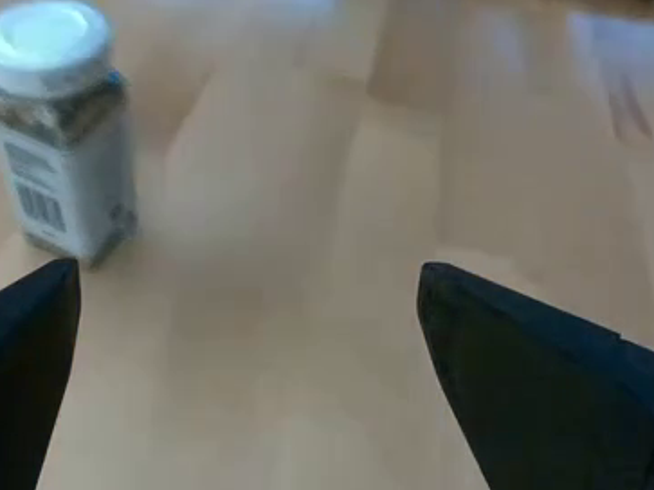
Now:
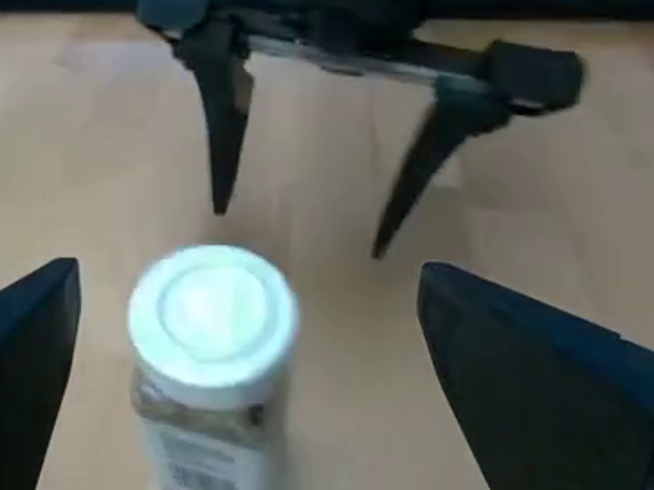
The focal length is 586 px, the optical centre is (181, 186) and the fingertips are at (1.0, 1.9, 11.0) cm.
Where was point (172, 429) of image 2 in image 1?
[10, 134]
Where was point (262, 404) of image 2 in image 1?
[75, 97]
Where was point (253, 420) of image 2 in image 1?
[66, 116]
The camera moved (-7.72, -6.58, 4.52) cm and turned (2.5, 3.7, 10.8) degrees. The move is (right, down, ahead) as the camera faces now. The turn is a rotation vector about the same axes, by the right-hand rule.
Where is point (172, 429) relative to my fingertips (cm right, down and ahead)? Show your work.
Same point in image 1: (10, 134)
Lens distortion: small
Without the rotation = (10, 134) rotated by (-2.5, -3.7, -10.8) degrees = (-36, 196)
Parallax in y = 196 − 429 = -233 px
Pixels from centre = 196 − 186 = 10 px
Depth = (focal length × move down − pixels from centre × move ahead) / parallax = (586 × (-6.58) − 10 × 4.52) / (-233) = (-3855.88 − 45.2) / (-233) = -3901.08 / (-233) = 16.7 cm
Right of the camera = (x − centre x) × depth / focal length = (172 − 181) × 16.7 / 586 = -0.3 cm
Down from the camera = (y − centre y) × depth / focal length = (429 − 186) × 16.7 / 586 = 6.9 cm
From the fingertips = (right, down, depth) − fingertips = (-0.3, 6.9, 16.7) − (1.0, 1.9, 11.0) = (-1.3, 5.0, 5.7) cm
Would closing now pinch that exact spot? no
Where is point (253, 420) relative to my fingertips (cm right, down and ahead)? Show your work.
Same point in image 1: (66, 116)
Lens distortion: small
Without the rotation = (66, 116) rotated by (-2.5, -3.7, -10.8) degrees = (18, 167)
Parallax in y = 167 − 420 = -253 px
Pixels from centre = 167 − 186 = -19 px
Depth = (focal length × move down − pixels from centre × move ahead) / parallax = (586 × (-6.58) − (-19) × 4.52) / (-253) = (-3855.88 − (-85.88)) / (-253) = -3770 / (-253) = 14.9 cm
Right of the camera = (x − centre x) × depth / focal length = (253 − 181) × 14.9 / 586 = 1.8 cm
Down from the camera = (y − centre y) × depth / focal length = (420 − 186) × 14.9 / 586 = 5.9 cm
From the fingertips = (right, down, depth) − fingertips = (1.8, 5.9, 14.9) − (1.0, 1.9, 11.0) = (0.8, 4.0, 3.9) cm
Would closing now pinch that exact spot? no
